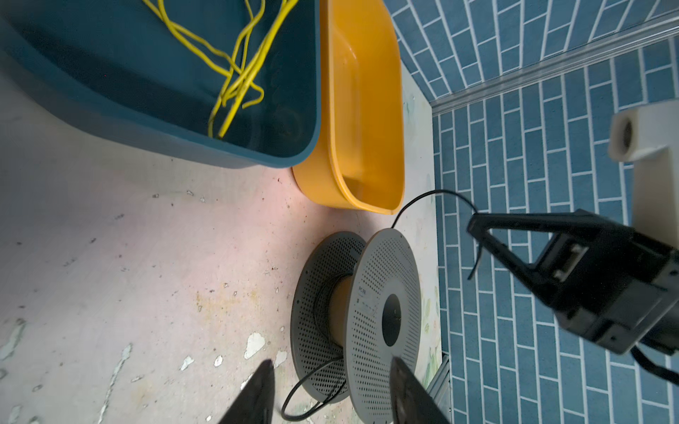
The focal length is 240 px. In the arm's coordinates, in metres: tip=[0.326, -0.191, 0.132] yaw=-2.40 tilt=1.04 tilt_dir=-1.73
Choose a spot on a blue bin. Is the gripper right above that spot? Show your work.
Blue bin: at (95, 58)
Going straight down, the gripper lands at: (187, 321)
Gap right in the picture ≈ -0.057 m
Gap up in the picture ≈ 0.145 m
Picture right, in the arm's axes = (cos(yaw), sin(yaw)) = (cos(-2.40), sin(-2.40)) = (-0.737, -0.675)
Picture up, in the arm's axes = (-sin(yaw), cos(yaw)) = (0.675, -0.737)
Move = gap right * picture right + gap up * picture up = -0.057 * (-0.737, -0.675) + 0.145 * (0.675, -0.737) = (0.140, -0.068) m
Target = tip + move = (0.326, -0.191) + (0.140, -0.068) = (0.466, -0.259) m
Length of the move = sqrt(0.140^2 + (-0.068)^2) = 0.156 m
Lined up (within 0.02 m)? 0.156 >= 0.02, so no
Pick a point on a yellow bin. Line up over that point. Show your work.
Yellow bin: at (352, 172)
Going straight down, the gripper lands at: (187, 321)
Gap right in the picture ≈ 0.206 m
Gap up in the picture ≈ 0.151 m
Picture right, in the arm's axes = (cos(yaw), sin(yaw)) = (cos(-2.40), sin(-2.40)) = (-0.737, -0.675)
Picture up, in the arm's axes = (-sin(yaw), cos(yaw)) = (0.675, -0.737)
Move = gap right * picture right + gap up * picture up = 0.206 * (-0.737, -0.675) + 0.151 * (0.675, -0.737) = (-0.050, -0.250) m
Target = tip + move = (0.326, -0.191) + (-0.050, -0.250) = (0.276, -0.441) m
Length of the move = sqrt((-0.050)^2 + (-0.250)^2) = 0.255 m
Already lined up (within 0.02 m)? 0.255 >= 0.02, so no
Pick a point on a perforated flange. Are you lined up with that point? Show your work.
Perforated flange: at (333, 258)
Going straight down, the gripper lands at: (187, 321)
Gap right in the picture ≈ 0.164 m
Gap up in the picture ≈ 0.038 m
Picture right, in the arm's axes = (cos(yaw), sin(yaw)) = (cos(-2.40), sin(-2.40)) = (-0.737, -0.675)
Picture up, in the arm's axes = (-sin(yaw), cos(yaw)) = (0.675, -0.737)
Move = gap right * picture right + gap up * picture up = 0.164 * (-0.737, -0.675) + 0.038 * (0.675, -0.737) = (-0.095, -0.139) m
Target = tip + move = (0.326, -0.191) + (-0.095, -0.139) = (0.231, -0.330) m
Length of the move = sqrt((-0.095)^2 + (-0.139)^2) = 0.168 m
Lined up (within 0.02 m)? 0.168 >= 0.02, so no
